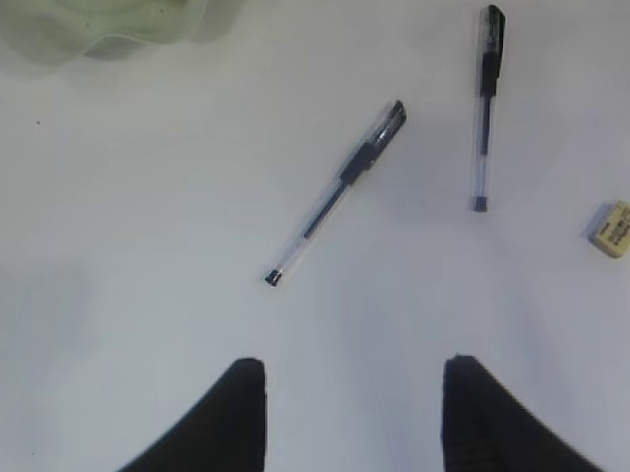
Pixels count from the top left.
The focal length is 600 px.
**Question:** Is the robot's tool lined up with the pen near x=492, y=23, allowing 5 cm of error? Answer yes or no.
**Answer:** No

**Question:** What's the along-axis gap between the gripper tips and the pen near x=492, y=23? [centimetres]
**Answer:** 35.3 cm

